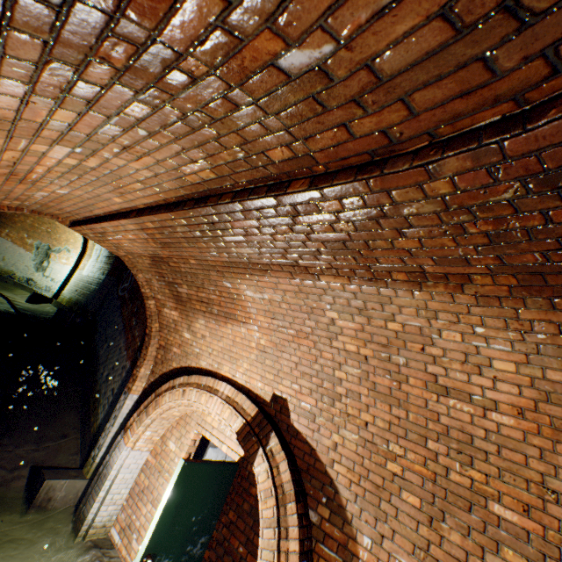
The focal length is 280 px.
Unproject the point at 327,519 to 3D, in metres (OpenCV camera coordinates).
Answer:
(0.49, 2.50, 2.95)

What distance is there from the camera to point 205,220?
229 cm

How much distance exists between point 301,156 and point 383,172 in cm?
41

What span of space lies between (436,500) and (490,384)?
1.22 m

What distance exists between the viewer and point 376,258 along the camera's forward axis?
1.79 meters

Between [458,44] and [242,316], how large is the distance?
11.6 feet

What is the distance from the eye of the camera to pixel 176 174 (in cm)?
190

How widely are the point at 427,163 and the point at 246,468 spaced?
14.2 ft

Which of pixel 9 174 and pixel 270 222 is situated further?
pixel 9 174

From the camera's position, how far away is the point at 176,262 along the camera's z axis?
166 inches

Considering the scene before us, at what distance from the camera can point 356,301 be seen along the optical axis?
2500 mm

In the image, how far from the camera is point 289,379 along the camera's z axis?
3.60 meters

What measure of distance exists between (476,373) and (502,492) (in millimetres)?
949

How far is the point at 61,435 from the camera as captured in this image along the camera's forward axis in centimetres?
604

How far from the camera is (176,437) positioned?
4934 mm

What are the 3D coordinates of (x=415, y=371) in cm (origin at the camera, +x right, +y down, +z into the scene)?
(118, 79, 246)

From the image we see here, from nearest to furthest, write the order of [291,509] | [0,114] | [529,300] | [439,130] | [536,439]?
[439,130] → [0,114] → [529,300] → [536,439] → [291,509]

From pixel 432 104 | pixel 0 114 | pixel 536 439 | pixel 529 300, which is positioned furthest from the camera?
pixel 536 439

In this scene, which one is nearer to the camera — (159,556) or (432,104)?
(432,104)

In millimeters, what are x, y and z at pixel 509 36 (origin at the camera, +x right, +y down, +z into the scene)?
(571, -611, 702)

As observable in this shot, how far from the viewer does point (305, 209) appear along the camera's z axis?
5.25ft

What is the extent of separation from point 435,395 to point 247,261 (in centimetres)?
207

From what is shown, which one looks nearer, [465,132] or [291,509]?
[465,132]
